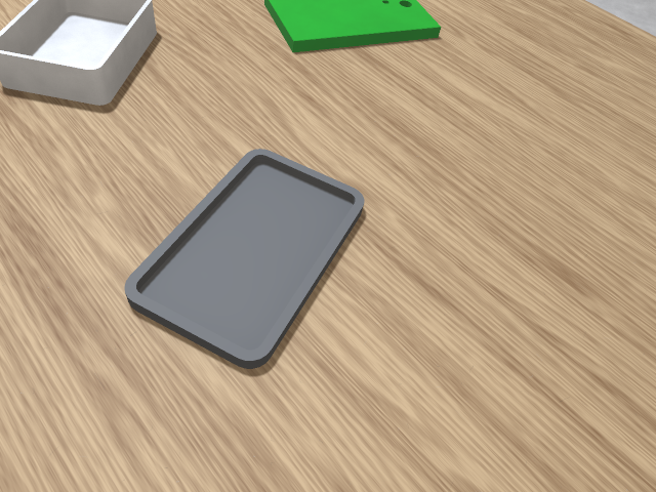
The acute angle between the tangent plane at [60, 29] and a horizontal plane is 1°.
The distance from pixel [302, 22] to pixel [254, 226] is 30.0 centimeters.
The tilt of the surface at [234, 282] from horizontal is 0°.
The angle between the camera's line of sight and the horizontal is 51°.
